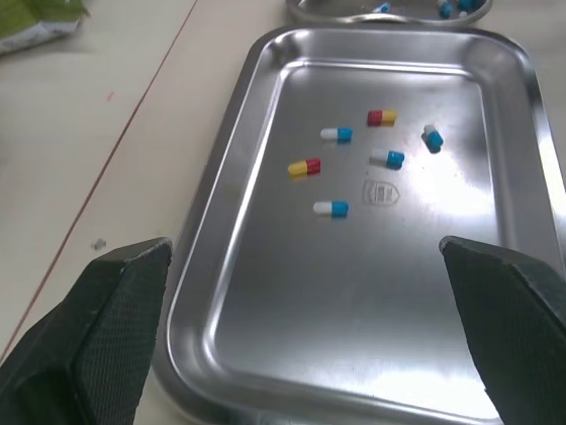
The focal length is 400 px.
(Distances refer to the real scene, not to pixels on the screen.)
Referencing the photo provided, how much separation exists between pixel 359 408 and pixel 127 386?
145 mm

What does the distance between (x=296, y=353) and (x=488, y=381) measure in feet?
0.449

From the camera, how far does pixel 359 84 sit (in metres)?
0.322

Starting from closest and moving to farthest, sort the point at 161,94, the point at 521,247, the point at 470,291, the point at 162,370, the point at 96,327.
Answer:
the point at 96,327 < the point at 470,291 < the point at 162,370 < the point at 521,247 < the point at 161,94

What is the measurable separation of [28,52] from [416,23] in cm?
36.8

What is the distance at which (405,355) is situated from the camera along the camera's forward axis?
20.2cm

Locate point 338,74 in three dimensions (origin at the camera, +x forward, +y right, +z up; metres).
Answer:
(0.332, 0.046, 0.115)

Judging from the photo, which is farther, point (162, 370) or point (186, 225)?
point (186, 225)

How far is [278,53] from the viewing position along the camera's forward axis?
0.333 m

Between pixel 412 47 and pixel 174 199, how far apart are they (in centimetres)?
22.7

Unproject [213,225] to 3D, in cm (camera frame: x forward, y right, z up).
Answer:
(24.0, -4.2, -0.8)

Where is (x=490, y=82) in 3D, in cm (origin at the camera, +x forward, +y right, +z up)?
(30.1, 15.7, 9.8)

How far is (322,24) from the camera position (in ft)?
1.098

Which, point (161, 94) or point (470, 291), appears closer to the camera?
point (470, 291)

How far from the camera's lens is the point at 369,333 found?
0.210m

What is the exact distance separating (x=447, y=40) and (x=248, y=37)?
17.3 cm

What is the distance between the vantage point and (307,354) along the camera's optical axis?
8.11 inches

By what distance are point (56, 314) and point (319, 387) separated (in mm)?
161

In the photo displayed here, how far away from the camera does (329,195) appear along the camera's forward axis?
10.33 inches

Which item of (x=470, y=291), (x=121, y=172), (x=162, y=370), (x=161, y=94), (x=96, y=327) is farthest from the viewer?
(x=161, y=94)

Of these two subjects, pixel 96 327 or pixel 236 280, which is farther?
pixel 236 280

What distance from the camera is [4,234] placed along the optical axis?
0.857 feet

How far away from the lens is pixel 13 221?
0.267 metres
